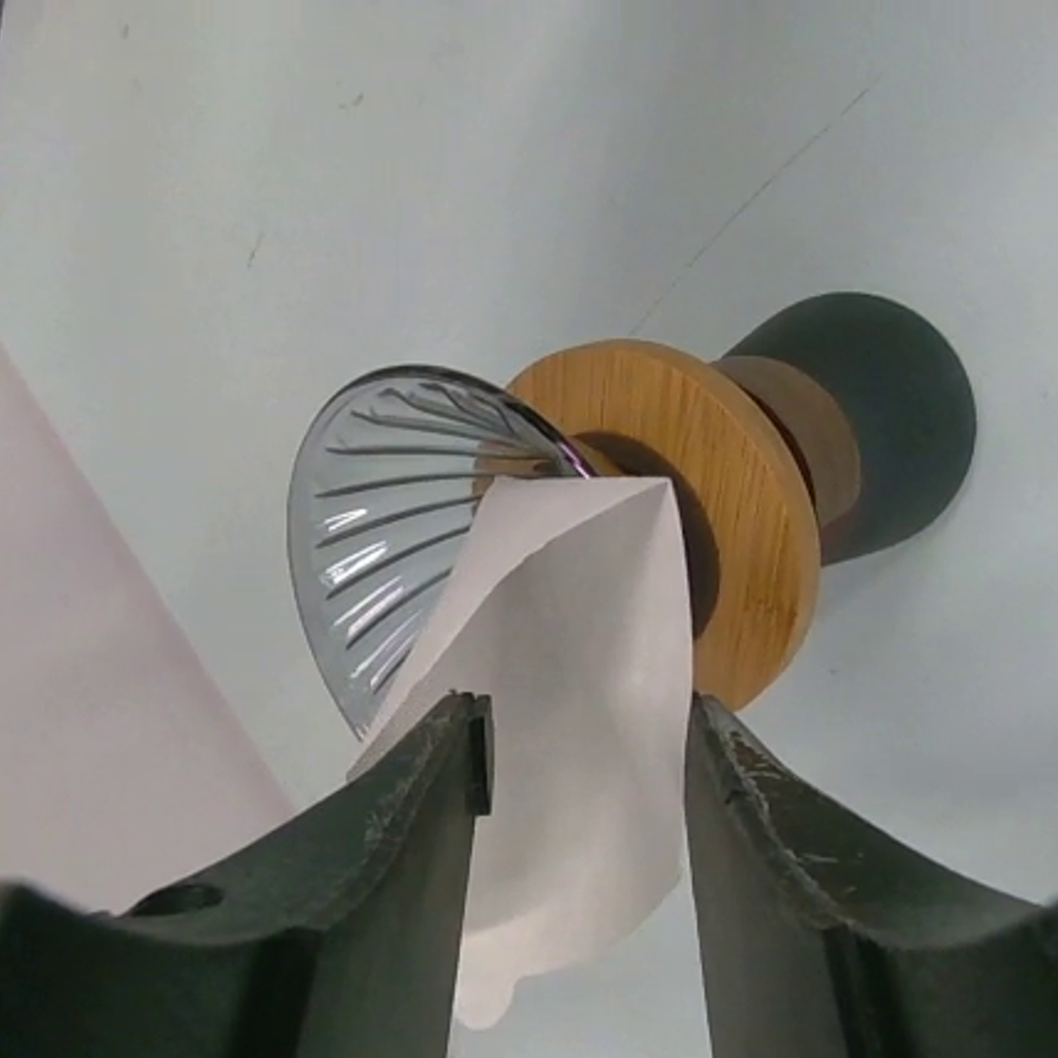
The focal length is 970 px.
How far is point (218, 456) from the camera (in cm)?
60.6
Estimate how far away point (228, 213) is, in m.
0.52
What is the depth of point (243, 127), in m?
0.49
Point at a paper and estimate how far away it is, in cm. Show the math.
Pixel: (559, 619)
Edge pixels: (522, 483), (522, 977)
Size in pixels = 977 − 483 = 494 px
True size ≈ 9.4 cm
Depth = focal length × true size / size in pixels = 970 × 9.4 / 494 = 18.5 cm
